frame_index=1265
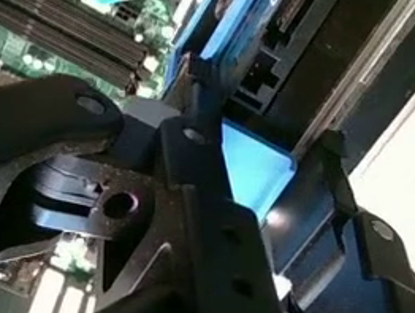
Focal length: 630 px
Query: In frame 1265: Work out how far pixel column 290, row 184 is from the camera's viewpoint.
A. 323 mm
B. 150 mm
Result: B.
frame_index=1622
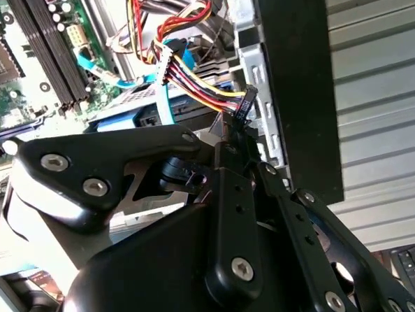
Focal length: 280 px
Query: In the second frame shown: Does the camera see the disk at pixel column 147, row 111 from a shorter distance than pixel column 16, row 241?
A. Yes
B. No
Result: B.
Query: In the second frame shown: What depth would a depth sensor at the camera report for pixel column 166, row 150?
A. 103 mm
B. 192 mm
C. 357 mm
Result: A.
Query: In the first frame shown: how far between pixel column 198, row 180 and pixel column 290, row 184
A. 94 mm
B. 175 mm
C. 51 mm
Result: C.
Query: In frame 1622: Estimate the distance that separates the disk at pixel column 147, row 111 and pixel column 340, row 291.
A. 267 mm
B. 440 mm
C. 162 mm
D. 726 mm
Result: C.
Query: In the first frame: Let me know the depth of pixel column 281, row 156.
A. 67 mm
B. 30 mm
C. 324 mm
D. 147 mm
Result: D.
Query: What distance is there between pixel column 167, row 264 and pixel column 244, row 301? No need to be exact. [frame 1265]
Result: 15 mm.
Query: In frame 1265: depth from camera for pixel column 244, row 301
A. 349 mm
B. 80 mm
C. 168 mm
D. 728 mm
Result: B.
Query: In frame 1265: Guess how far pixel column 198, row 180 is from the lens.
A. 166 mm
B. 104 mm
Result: B.
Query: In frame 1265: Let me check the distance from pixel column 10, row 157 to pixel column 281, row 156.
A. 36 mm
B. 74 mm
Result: B.
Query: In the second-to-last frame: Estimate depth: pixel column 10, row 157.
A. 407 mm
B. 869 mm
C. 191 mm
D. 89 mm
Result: D.
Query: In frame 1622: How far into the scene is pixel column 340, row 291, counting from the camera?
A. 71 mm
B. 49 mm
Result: A.
